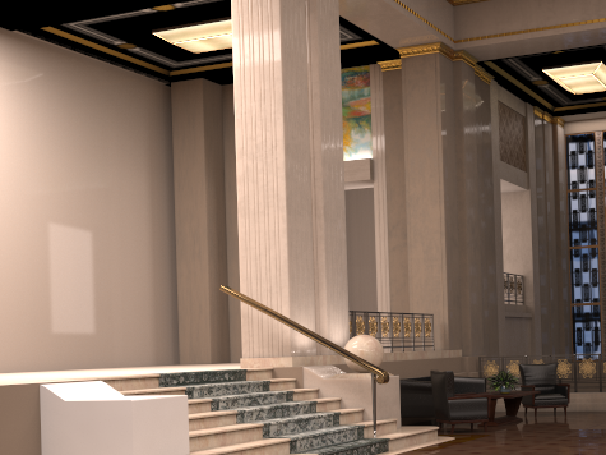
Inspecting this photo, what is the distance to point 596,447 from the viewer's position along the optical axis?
11944 millimetres

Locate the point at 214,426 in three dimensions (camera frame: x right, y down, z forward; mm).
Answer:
(-862, 1942, 10944)

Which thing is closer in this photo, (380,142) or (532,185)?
(380,142)

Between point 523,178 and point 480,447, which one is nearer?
point 480,447

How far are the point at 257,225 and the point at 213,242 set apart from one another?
7.39 metres

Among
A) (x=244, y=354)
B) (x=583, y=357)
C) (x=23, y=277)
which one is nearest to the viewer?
(x=244, y=354)

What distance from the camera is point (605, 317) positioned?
25.7 meters

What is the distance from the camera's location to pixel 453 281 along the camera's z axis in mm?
19411

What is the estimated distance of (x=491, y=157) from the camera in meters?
21.8

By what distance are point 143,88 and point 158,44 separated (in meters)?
1.70

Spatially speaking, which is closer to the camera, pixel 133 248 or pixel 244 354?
pixel 244 354

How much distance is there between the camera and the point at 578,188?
2629 centimetres

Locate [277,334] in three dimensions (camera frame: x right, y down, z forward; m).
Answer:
(-0.32, 1.33, 13.99)

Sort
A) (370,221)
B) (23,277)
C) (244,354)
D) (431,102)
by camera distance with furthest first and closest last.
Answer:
(370,221) → (431,102) → (23,277) → (244,354)

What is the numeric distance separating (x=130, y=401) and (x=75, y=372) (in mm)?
6734

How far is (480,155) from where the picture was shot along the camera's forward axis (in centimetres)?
2107

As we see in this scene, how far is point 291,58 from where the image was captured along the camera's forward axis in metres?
14.5

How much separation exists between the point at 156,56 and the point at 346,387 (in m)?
9.31

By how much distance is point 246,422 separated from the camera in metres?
11.4

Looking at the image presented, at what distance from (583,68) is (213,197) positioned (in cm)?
752

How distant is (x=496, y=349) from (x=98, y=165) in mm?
8122

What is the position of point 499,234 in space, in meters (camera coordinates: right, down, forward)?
(3.86, 0.14, 21.98)

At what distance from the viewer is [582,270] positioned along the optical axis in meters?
26.1
